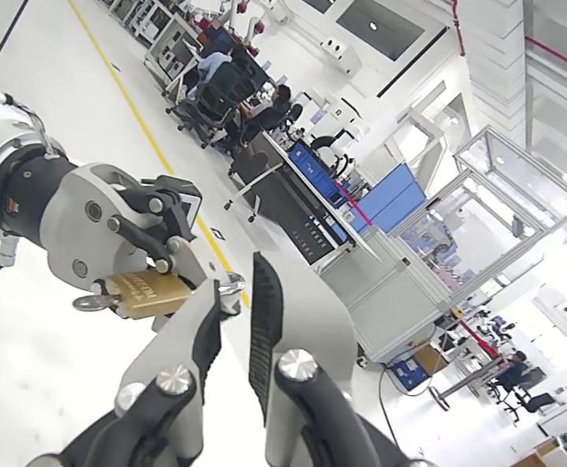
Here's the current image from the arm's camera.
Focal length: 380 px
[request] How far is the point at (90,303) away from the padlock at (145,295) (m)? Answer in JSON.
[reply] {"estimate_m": 0.04}
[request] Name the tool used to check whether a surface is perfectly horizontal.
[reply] A spirit level
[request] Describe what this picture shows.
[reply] A robot gripper in the foreground faces another gripper holding a brass-coloured padlock, in a bright lab or workshop with people seated at desks behind.
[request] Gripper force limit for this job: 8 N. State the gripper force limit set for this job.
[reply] 8 N
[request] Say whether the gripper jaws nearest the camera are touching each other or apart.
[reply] The jaws nearest the camera are apart, with a gap between them.
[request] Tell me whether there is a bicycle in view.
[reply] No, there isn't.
